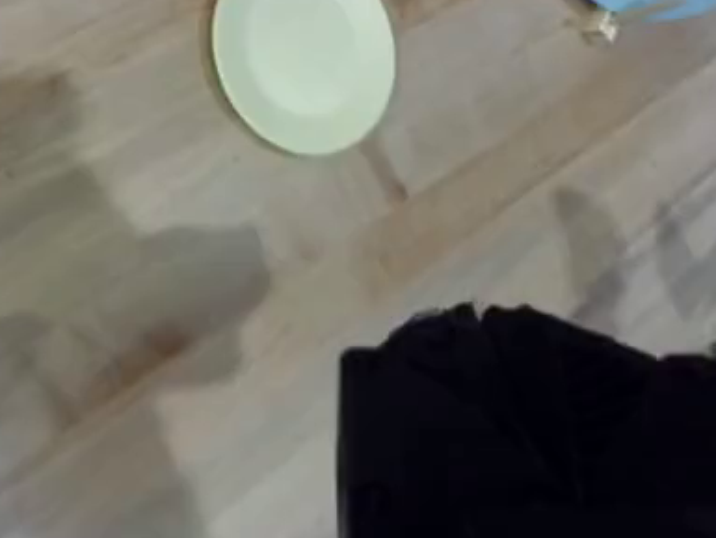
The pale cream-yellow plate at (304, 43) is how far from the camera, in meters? approximately 0.378 m
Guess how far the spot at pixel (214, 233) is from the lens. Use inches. approximately 14.2 in
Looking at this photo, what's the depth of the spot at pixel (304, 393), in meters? approximately 0.397 m
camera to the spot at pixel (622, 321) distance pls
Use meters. approximately 0.554 m
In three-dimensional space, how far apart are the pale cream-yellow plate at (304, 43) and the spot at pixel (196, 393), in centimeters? approximately 20.2 cm
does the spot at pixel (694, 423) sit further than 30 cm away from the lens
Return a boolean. false
